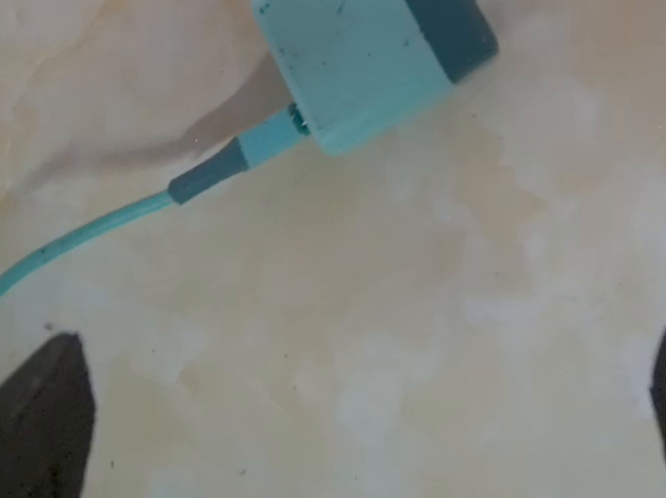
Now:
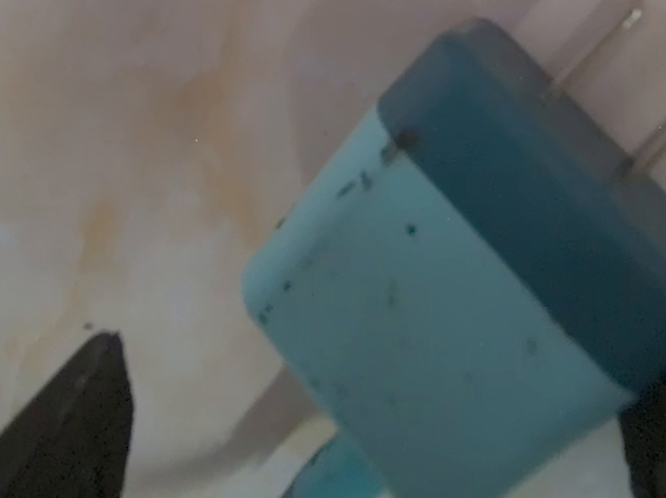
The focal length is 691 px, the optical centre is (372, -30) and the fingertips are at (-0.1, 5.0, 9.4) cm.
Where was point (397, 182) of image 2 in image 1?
out of view
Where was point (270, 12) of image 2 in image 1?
out of view
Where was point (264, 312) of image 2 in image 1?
[264, 7]
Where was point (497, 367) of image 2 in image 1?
[385, 52]
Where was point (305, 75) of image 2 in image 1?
out of view
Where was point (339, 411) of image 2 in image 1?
[290, 67]
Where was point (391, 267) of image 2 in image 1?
out of view
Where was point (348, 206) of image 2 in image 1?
out of view
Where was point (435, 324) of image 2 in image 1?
[359, 24]
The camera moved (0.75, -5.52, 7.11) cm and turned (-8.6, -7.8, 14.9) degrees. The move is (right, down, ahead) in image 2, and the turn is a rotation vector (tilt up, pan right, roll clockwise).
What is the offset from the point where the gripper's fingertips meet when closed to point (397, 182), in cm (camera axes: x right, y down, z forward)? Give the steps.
Same point in image 1: out of view, so can't triangulate
Depth by eye ≈ 8.4 cm
Right of the camera ≈ 0.3 cm
Down from the camera ≈ 2.4 cm
From the fingertips = (right, down, depth) - fingertips = (0.3, 2.4, 8.4) - (-0.1, 5.0, 9.4) = (0.4, -2.6, -1.0) cm
Between the fingers? no
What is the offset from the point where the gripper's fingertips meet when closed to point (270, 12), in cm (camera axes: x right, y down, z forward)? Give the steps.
Same point in image 1: out of view, so can't triangulate
Depth by eye ≈ 11.6 cm
Right of the camera = (x - centre x) × depth / focal length = (270 - 372) × 11.6 / 691 = -1.7 cm
Down from the camera = (y - centre y) × depth / focal length = (12 - (-30)) × 11.6 / 691 = 0.7 cm
From the fingertips = (right, down, depth) - fingertips = (-1.7, 0.7, 11.6) - (-0.1, 5.0, 9.4) = (-1.6, -4.3, 2.2) cm
Between the fingers? no
